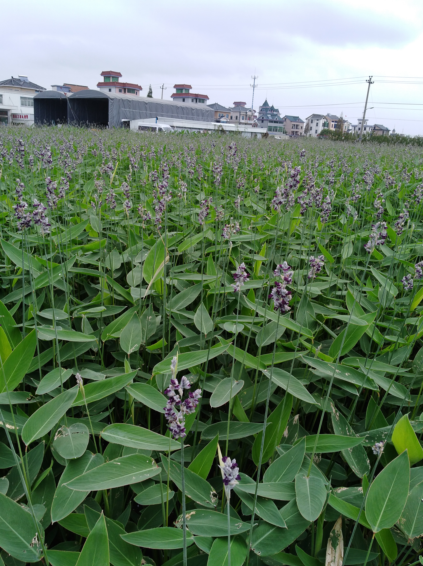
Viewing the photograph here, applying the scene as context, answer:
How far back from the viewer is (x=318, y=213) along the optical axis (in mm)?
2738

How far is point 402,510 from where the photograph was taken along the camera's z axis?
2.87 ft

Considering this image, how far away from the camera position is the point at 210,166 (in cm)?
441

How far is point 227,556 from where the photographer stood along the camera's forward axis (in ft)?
2.66

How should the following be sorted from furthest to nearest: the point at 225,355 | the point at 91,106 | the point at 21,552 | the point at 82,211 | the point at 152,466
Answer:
the point at 91,106 → the point at 82,211 → the point at 225,355 → the point at 152,466 → the point at 21,552

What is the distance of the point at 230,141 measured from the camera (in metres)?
9.22

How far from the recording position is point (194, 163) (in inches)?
163

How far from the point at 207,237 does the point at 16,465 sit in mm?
1827

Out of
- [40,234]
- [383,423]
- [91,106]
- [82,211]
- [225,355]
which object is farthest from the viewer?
[91,106]

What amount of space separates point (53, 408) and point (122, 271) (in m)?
1.25

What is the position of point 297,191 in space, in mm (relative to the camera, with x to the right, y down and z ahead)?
(839, -886, 3764)

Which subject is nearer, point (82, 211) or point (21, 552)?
point (21, 552)

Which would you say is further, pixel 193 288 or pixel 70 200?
pixel 70 200

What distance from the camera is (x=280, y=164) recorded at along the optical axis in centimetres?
489

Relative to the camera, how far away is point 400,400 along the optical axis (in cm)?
140

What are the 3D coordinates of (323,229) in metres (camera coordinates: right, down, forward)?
(0.82, -0.40, 2.87)

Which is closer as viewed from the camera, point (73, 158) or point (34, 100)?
point (73, 158)

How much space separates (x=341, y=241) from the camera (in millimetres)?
2766

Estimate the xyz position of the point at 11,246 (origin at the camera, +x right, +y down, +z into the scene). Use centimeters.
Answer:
(-94, -17, 178)

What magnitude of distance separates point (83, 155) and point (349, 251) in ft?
12.6

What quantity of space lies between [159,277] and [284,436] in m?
0.90

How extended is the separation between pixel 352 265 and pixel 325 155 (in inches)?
218

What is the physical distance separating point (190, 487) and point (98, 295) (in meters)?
1.07
